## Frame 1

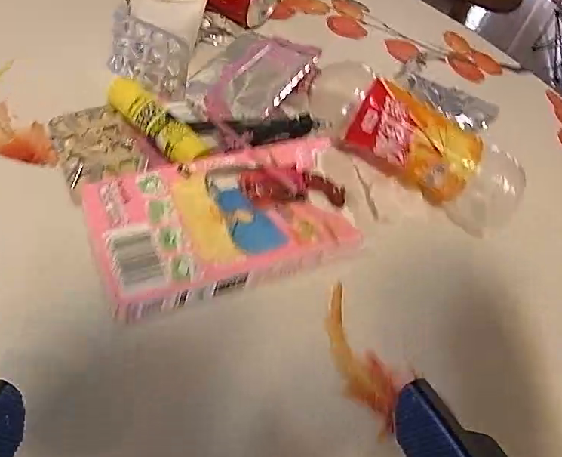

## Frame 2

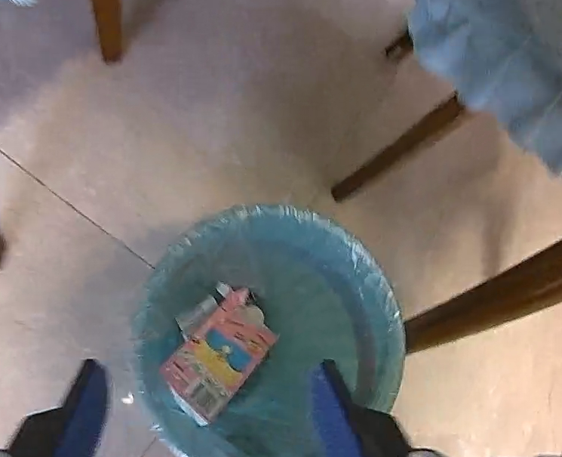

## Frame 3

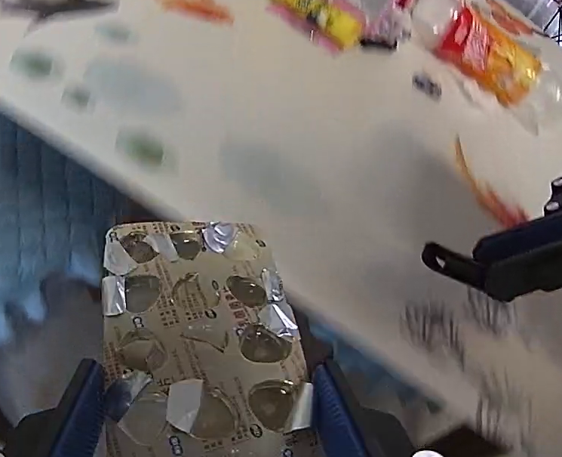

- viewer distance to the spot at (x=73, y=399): 0.089 m.
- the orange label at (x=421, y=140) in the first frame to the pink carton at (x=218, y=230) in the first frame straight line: 0.172 m.
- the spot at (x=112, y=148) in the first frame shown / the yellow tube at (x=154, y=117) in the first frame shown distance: 0.038 m.
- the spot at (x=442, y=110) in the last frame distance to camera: 0.394 m.
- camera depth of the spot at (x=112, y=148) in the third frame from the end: 0.312 m.
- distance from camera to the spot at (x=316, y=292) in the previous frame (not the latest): 0.512 m.
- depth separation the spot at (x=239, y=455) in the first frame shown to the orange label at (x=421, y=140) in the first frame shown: 0.110 m.
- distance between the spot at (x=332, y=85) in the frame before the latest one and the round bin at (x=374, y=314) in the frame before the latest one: 0.525 m.
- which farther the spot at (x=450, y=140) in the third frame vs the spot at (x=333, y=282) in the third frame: The spot at (x=450, y=140) in the third frame.
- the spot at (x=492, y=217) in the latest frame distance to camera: 0.339 m.
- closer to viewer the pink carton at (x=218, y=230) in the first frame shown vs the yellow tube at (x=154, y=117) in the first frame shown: The pink carton.
